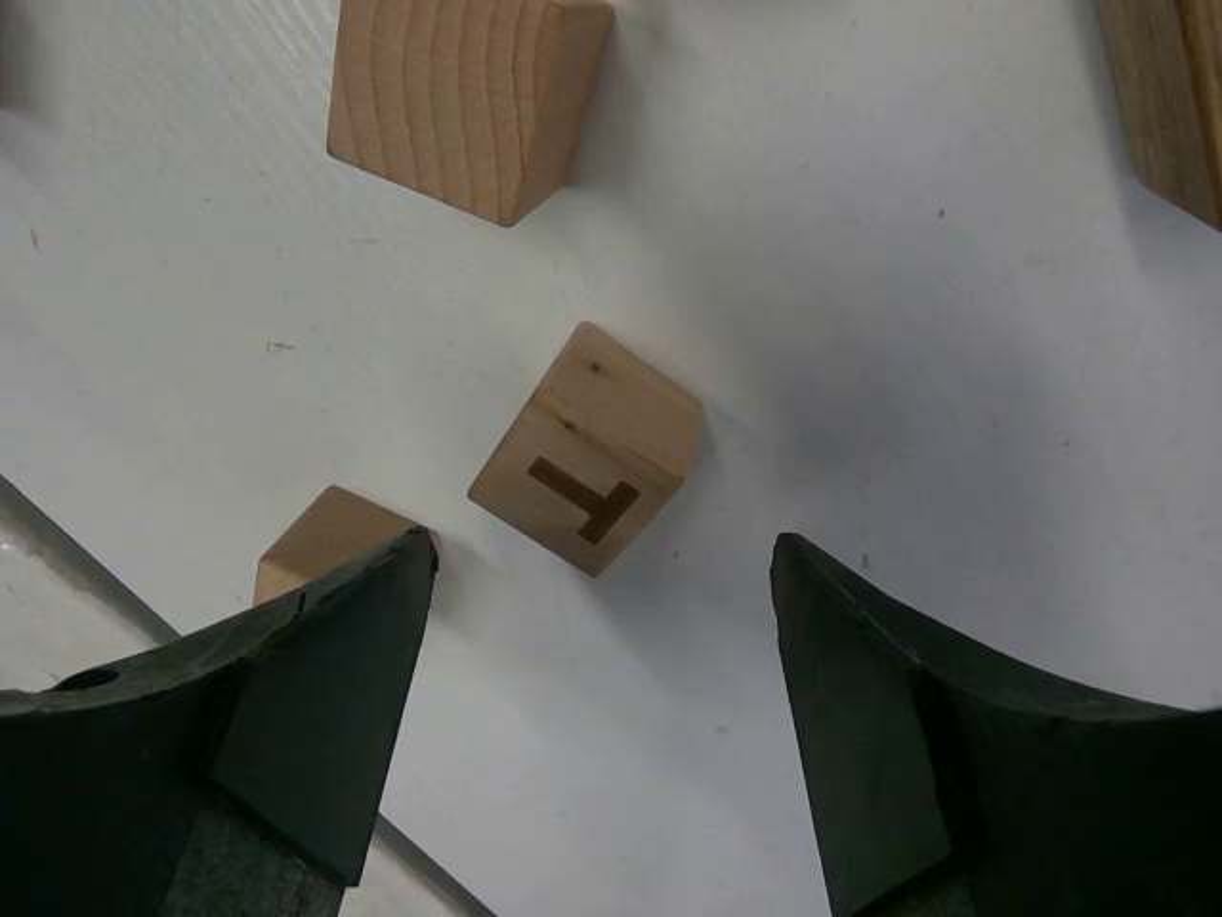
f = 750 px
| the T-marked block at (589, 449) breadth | 2.9 cm |
